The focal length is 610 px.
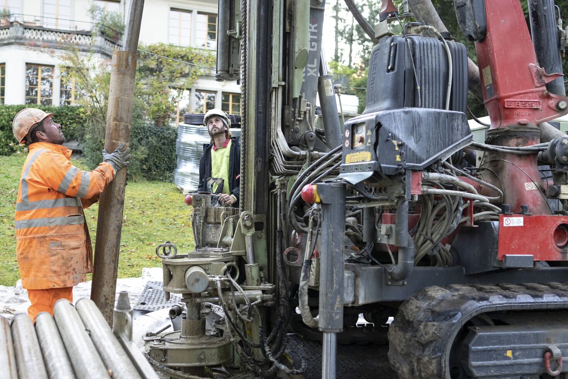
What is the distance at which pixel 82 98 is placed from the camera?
821 inches

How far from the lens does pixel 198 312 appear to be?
4.55m

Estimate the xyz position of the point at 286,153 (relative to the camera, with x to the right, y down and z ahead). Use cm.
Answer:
(1, -27, 465)

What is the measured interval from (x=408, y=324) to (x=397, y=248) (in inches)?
28.1

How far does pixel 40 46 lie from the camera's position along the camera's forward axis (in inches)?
935

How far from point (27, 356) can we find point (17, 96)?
940 inches

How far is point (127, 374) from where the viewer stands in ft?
7.02

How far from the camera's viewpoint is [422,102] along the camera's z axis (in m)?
3.72

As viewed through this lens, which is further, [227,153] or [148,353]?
[227,153]

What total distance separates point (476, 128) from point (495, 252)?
437cm

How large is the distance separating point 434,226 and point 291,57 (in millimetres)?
1845

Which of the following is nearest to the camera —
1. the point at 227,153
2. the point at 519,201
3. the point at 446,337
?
the point at 446,337

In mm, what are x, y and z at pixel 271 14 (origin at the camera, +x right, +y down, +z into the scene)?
(-103, -1359, 4759)

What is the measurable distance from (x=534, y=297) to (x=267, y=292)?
1794 millimetres

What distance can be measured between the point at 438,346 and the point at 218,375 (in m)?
1.98

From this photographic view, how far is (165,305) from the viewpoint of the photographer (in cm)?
648

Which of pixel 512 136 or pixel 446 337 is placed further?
pixel 512 136

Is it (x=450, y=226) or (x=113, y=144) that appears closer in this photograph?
(x=450, y=226)

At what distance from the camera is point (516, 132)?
4.12m

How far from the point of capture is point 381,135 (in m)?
3.38

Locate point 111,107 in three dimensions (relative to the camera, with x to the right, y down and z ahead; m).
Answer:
(-1.26, -0.60, 4.31)

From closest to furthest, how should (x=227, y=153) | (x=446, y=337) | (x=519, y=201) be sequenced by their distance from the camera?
(x=446, y=337) → (x=519, y=201) → (x=227, y=153)

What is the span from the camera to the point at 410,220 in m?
3.98
